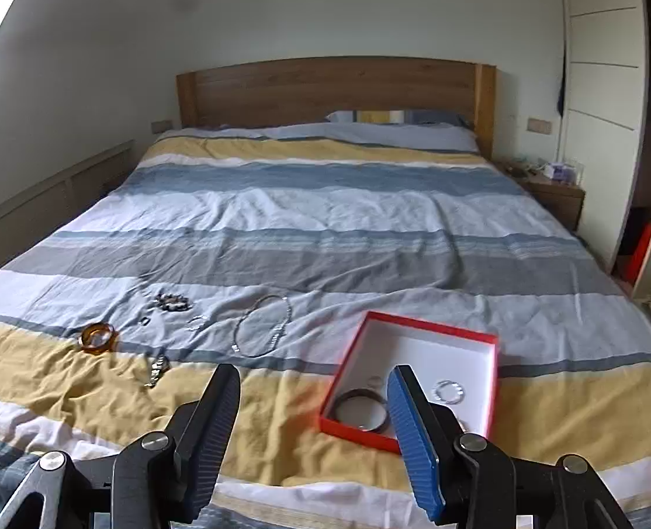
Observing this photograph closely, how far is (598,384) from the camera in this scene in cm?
40.9

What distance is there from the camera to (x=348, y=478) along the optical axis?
1.155 ft

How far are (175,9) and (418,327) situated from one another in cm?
230.3

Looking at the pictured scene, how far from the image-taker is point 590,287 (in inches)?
24.30

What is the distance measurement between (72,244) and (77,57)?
143.6cm

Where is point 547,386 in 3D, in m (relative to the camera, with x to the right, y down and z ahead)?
(0.322, 0.171, 0.426)

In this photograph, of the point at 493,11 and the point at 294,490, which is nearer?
the point at 294,490

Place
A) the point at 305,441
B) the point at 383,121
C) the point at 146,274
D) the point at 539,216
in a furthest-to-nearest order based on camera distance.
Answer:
the point at 383,121 > the point at 539,216 > the point at 146,274 > the point at 305,441

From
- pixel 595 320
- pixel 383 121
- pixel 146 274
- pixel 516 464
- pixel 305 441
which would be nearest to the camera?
pixel 516 464

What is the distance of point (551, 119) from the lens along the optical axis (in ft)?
5.798

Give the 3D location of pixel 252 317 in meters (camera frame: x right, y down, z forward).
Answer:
(-0.125, 0.091, 0.606)

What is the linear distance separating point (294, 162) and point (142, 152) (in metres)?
1.393

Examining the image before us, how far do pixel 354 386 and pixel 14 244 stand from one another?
1744mm

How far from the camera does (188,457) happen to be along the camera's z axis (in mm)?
70

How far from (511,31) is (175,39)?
6.580ft

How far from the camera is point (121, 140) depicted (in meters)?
2.053

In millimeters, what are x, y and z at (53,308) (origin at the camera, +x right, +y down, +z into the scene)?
(-584, 89, 611)

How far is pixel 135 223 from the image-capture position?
0.997 m

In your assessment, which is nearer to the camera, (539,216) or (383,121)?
(539,216)

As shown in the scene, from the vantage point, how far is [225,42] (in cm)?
179.4

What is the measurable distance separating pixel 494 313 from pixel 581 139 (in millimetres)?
1710

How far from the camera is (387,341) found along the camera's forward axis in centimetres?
54.3

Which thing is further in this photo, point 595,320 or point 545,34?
point 545,34
